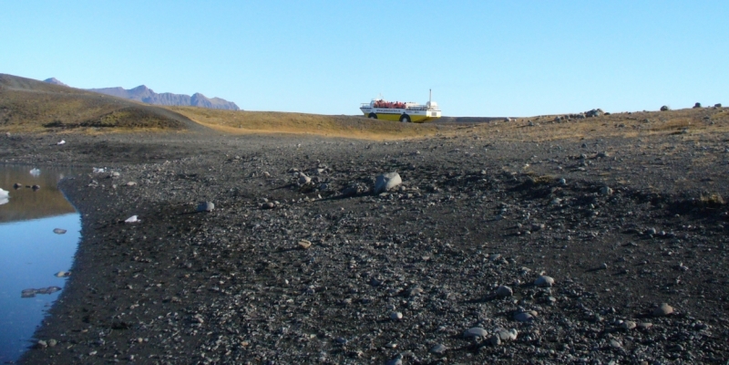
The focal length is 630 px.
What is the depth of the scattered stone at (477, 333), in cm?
555.5
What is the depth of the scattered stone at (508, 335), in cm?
546.9
